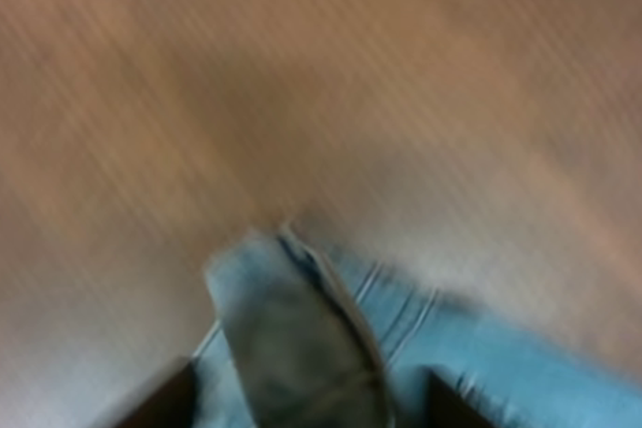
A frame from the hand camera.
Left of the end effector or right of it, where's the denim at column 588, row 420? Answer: Right.
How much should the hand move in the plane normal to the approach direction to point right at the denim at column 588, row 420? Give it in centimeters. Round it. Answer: Right by 12 centimeters / down by 9 centimeters.
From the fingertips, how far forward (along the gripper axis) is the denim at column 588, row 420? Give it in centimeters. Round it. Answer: Approximately 7 centimeters.
